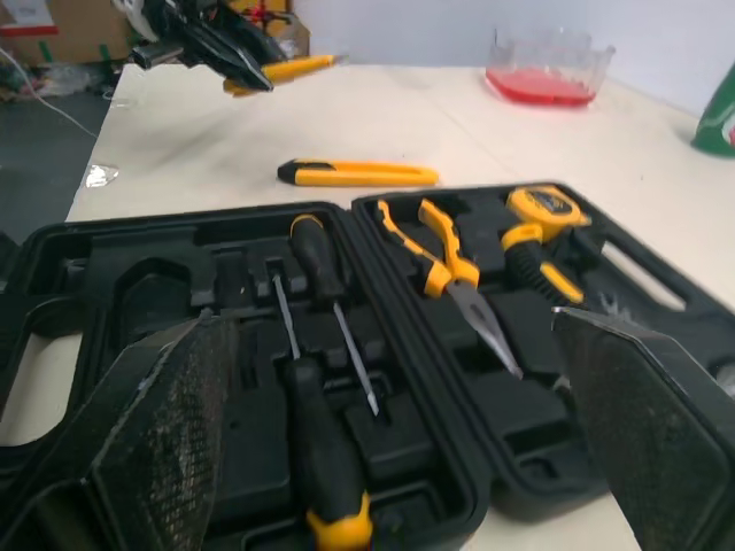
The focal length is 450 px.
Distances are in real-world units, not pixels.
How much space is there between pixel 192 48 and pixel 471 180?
0.846 ft

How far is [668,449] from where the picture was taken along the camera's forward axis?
0.064 meters

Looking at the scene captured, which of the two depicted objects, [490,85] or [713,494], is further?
[490,85]

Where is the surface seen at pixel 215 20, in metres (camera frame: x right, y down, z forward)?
(-0.114, -0.191, 0.328)

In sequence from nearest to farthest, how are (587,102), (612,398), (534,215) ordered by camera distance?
(612,398)
(534,215)
(587,102)

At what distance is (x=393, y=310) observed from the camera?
9.48 inches

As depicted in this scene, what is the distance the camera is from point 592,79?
62.9cm

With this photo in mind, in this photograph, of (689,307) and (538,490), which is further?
(689,307)

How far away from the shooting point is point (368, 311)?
24.7cm

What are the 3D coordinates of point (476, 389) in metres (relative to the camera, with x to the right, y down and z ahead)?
(0.047, 0.050, 0.205)

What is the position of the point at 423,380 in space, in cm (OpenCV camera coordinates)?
(2.4, 4.6, 20.7)

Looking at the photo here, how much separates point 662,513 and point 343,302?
0.198 meters

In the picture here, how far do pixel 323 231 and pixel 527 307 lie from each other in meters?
0.134

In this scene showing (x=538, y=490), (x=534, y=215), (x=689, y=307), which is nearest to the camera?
(x=538, y=490)

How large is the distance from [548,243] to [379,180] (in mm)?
160

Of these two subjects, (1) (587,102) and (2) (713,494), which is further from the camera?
(1) (587,102)

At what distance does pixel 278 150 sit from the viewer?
0.445m

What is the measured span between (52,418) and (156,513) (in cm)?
18.2

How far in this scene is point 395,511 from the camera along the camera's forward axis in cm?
17.6

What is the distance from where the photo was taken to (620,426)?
0.247 ft

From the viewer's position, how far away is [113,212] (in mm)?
339

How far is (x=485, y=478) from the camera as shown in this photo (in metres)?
0.173

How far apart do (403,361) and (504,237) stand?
13.4 cm
